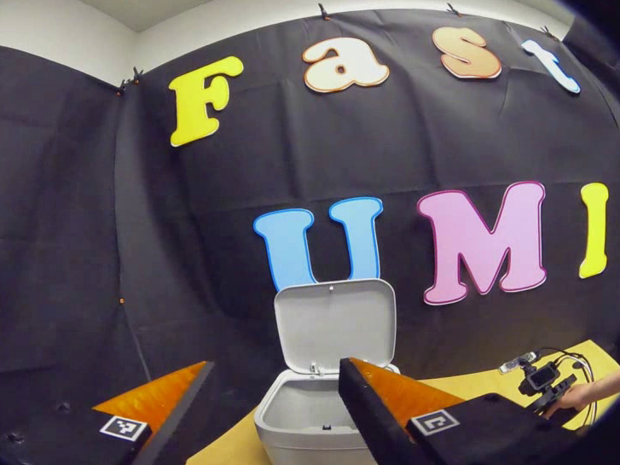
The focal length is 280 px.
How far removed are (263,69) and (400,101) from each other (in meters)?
0.406

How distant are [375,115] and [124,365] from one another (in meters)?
1.098

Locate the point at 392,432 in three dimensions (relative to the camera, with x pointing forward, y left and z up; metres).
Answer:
(0.066, -0.031, -0.076)

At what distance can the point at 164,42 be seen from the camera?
2.559 ft

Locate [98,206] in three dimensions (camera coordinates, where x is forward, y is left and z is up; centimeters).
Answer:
(67.6, 66.7, 9.8)

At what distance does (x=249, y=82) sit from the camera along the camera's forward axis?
26.95 inches

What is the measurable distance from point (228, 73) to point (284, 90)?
21.1 centimetres

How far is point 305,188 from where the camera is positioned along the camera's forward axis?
68.3 cm

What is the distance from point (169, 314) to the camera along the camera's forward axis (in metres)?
0.742

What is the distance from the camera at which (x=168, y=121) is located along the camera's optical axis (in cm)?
76.0

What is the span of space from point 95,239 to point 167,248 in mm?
245

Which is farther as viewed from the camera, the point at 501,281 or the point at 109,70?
the point at 109,70

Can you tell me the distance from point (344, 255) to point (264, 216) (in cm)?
23.9

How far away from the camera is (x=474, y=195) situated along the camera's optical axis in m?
0.571

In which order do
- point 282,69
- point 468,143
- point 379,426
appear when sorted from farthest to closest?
1. point 282,69
2. point 468,143
3. point 379,426

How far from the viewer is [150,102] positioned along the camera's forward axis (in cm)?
77.7

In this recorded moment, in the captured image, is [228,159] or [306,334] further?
[228,159]

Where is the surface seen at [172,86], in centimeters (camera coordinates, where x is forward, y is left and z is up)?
(74.2, 46.0, 59.1)

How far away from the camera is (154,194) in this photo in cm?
76.8

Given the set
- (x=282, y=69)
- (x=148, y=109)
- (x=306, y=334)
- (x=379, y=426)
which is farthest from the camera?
(x=148, y=109)

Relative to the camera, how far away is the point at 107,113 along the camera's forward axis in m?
0.724

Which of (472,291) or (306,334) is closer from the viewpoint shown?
(306,334)

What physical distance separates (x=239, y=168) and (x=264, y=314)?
1.580ft
